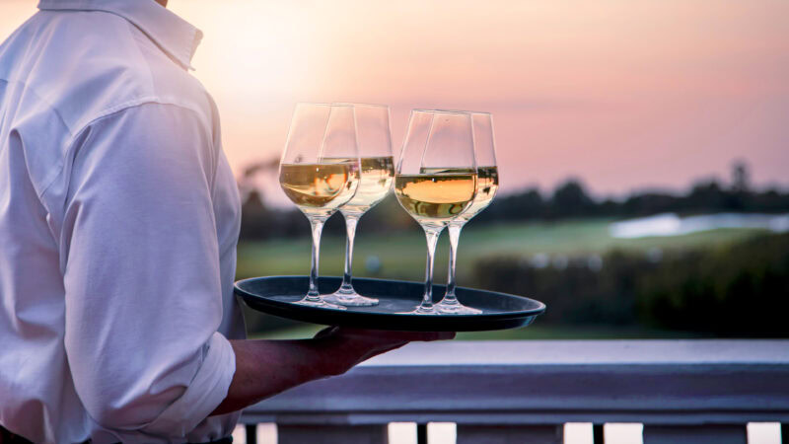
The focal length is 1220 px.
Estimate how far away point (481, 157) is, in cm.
148.3
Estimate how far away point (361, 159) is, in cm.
150.0
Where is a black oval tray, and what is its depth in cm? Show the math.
Pixel: (389, 306)
Edge pixels: (238, 294), (537, 315)
Size in the image = sqrt((537 - 238)**2 + (315 - 294)**2) = 300 px
Physical size ~ 36.8 cm
Depth = focal length * physical size / size in the image = 1220 * 36.8 / 300 = 149.7 cm
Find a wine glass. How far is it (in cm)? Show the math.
Pixel: (321, 173)
Edge pixels: (315, 305), (322, 104)
Size in the image = sqrt((322 - 315)**2 + (305 - 104)**2) = 201 px
Physical size ~ 24.3 cm
Depth = focal length * physical size / size in the image = 1220 * 24.3 / 201 = 147.5 cm
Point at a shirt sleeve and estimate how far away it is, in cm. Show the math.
Pixel: (144, 272)
Edge pixels: (138, 107), (150, 432)
Size in the image = sqrt((150 - 138)**2 + (432 - 107)**2) = 325 px
Physical size ~ 32.8 cm
Depth = focal length * physical size / size in the image = 1220 * 32.8 / 325 = 123.1 cm
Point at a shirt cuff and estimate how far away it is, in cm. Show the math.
Pixel: (199, 392)
Edge pixels: (166, 435), (232, 347)
Size in the image = sqrt((232 - 166)**2 + (435 - 347)**2) = 110 px
Physical size ~ 11.7 cm
Depth = focal length * physical size / size in the image = 1220 * 11.7 / 110 = 129.8 cm
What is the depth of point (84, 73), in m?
1.280
